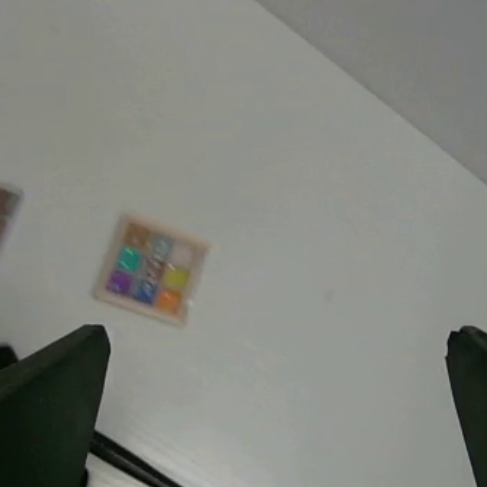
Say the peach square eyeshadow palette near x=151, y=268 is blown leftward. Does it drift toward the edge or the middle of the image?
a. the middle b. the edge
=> b
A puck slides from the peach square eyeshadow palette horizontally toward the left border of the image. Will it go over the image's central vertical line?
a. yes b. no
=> b
